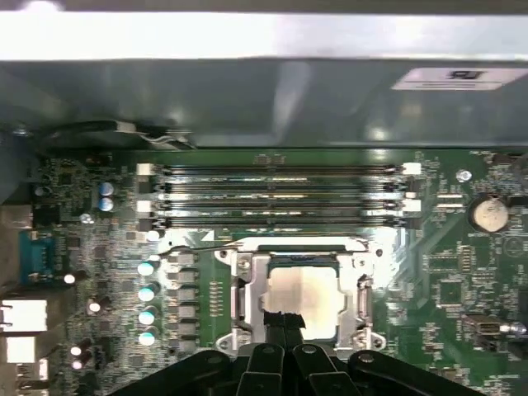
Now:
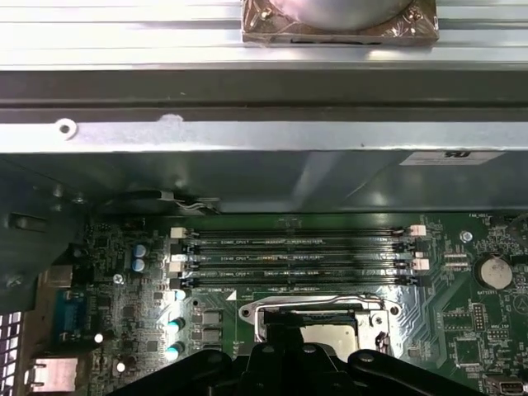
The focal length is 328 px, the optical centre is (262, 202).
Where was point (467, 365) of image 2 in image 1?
[448, 306]
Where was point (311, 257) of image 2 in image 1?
[293, 196]
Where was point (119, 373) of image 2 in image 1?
[94, 312]
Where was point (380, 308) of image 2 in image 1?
[364, 250]
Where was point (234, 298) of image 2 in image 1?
[211, 238]
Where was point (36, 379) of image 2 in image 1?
[5, 320]
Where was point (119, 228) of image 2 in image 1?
[82, 164]
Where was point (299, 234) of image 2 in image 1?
[280, 171]
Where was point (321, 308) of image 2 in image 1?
[302, 250]
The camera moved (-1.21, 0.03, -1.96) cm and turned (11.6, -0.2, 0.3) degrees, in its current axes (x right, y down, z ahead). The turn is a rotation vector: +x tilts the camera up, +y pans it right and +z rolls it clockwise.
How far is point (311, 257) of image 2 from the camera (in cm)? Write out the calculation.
In image 1: (293, 196)
Lens distortion: small
Without the rotation = (293, 196) rotated by (-11.6, 0.2, -0.3) degrees = (295, 263)
Parallax in x = 295 - 311 = -16 px
Pixels from centre = 295 - 262 = 33 px
Depth = (focal length * move right - pixels from centre * move ahead) / parallax = (328 * (-1.21) - 33 * (-1.96)) / (-16) = (-396.88 - (-64.68)) / (-16) = -332.2 / (-16) = 20.8 cm
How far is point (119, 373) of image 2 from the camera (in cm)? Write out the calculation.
In image 1: (94, 312)
Lens distortion: small
Without the rotation = (94, 312) rotated by (-11.6, 0.2, -0.3) degrees = (80, 393)
Parallax in x = 80 - 119 = -39 px
Pixels from centre = 80 - 262 = -182 px
Depth = (focal length * move right - pixels from centre * move ahead) / parallax = (328 * (-1.21) - (-182) * (-1.96)) / (-39) = (-396.88 - 356.72) / (-39) = -753.6 / (-39) = 19.3 cm
